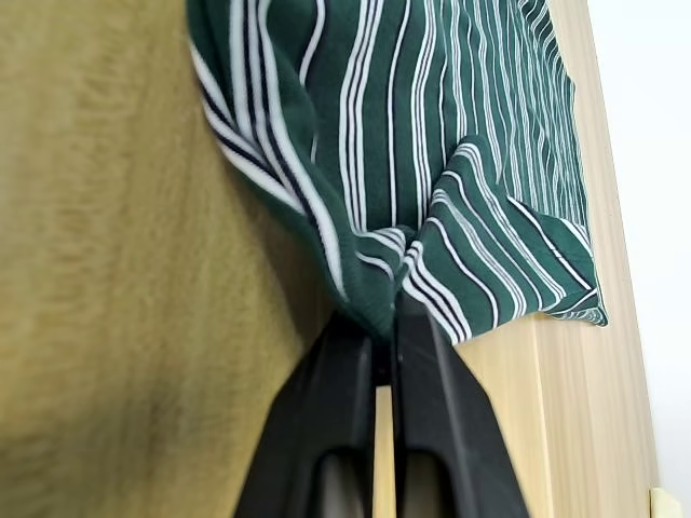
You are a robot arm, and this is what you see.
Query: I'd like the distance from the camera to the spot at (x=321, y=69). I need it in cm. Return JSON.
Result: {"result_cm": 10.7}
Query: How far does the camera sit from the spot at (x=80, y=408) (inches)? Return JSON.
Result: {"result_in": 2.5}
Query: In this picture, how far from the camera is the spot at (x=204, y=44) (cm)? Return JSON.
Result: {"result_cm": 8.4}
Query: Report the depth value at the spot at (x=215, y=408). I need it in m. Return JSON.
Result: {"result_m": 0.082}
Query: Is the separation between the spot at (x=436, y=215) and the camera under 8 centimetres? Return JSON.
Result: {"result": false}
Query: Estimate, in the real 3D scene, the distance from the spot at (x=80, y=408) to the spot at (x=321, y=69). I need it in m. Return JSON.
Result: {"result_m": 0.112}
